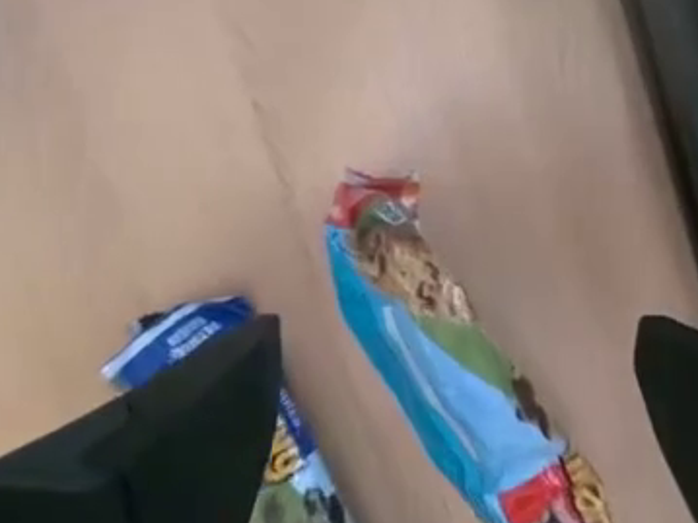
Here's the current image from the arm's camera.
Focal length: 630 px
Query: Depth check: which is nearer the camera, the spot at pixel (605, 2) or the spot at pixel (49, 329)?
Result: The spot at pixel (605, 2) is nearer the lens.
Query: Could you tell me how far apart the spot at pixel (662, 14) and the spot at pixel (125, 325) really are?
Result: approx 16.5 centimetres
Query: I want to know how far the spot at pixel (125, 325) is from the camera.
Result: Maybe 18.4 centimetres.
